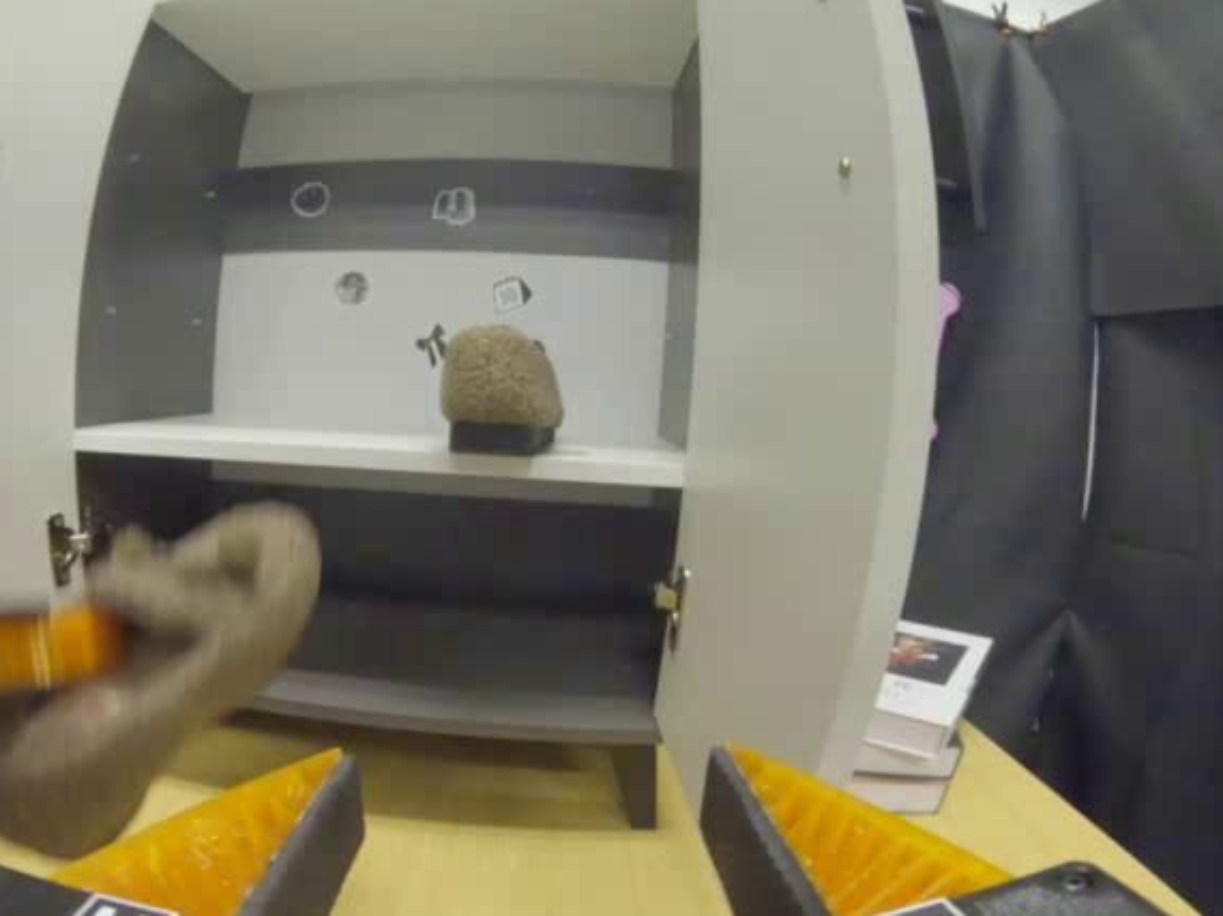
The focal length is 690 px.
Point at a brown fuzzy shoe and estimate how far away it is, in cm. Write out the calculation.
Position in the image: (503, 404)
Endpoints: (440, 389), (558, 389)
Apparent size = 558 - 440 = 118 px
Real size ≈ 7.1 cm
Depth = focal length * real size / apparent size = 690 * 7.1 / 118 = 41.5 cm
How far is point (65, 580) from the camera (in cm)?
44.9
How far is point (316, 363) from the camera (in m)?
0.718
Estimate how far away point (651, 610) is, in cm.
67.5
